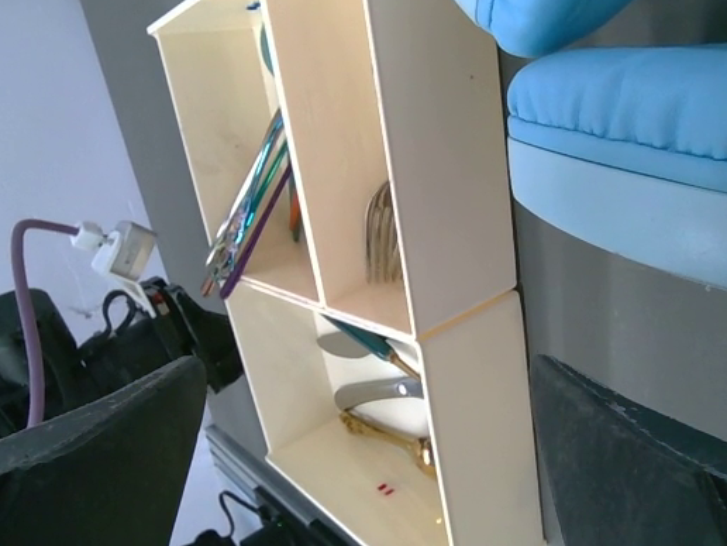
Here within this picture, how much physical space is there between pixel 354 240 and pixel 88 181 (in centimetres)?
67.3

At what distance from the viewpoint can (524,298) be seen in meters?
0.275

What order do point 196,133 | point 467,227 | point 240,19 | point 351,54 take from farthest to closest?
point 196,133
point 240,19
point 351,54
point 467,227

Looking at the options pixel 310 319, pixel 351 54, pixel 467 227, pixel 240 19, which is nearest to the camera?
pixel 467 227

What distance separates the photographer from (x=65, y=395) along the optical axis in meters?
0.399

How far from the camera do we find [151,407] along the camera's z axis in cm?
11.3

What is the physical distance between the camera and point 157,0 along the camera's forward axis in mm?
529

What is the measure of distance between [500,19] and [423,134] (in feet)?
0.235

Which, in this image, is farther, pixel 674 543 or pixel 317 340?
pixel 317 340

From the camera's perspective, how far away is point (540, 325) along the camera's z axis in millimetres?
271

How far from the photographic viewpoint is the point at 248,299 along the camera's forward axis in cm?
42.5

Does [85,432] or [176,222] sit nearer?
[85,432]

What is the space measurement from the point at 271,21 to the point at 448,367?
0.176 meters

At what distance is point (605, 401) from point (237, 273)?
300 millimetres

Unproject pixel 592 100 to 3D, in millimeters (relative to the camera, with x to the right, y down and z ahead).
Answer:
(51, -39, 123)

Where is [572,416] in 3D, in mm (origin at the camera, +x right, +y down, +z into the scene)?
(45, 31, 117)

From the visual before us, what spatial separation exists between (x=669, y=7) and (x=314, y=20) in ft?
0.508

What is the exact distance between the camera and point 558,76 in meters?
0.135

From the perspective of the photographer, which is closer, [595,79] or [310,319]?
[595,79]

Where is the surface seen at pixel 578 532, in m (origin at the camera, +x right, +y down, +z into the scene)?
(0.045, 0.055, 0.113)

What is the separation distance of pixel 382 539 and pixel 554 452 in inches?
9.84

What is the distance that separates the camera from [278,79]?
26.3 centimetres

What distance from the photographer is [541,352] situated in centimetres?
27.6
